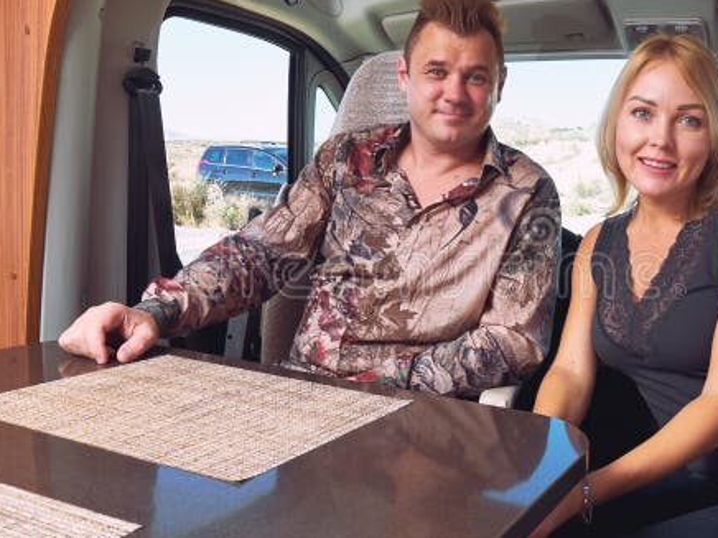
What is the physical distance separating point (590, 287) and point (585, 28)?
1.67m

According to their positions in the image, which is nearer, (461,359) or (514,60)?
(461,359)

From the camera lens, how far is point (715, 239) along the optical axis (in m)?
1.49

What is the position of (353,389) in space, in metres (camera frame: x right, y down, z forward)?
(-0.01, 0.18, 1.31)

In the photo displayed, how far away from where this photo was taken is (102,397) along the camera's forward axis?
48.0 inches

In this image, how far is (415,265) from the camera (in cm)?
193

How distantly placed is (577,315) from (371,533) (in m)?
1.04

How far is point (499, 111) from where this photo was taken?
11.3ft

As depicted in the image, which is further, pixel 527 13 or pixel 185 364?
pixel 527 13

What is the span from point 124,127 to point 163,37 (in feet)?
1.20

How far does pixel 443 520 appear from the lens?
2.67 ft

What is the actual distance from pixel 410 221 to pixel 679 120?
0.66m

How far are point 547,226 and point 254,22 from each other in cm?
183

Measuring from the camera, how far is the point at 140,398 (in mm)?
1215

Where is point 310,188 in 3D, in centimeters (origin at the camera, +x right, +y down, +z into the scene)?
(-12, -20, 212)

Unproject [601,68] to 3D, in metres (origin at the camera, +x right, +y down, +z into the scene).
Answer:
(0.96, -0.80, 3.30)

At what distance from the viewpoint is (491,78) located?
1895mm

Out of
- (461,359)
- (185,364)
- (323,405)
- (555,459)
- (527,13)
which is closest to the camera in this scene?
(555,459)

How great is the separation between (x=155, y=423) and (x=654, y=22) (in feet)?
7.94

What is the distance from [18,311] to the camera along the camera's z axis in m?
2.07

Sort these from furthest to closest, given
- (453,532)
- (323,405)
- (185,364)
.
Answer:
1. (185,364)
2. (323,405)
3. (453,532)

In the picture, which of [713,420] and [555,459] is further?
[713,420]

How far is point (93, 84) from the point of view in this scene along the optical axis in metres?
2.41
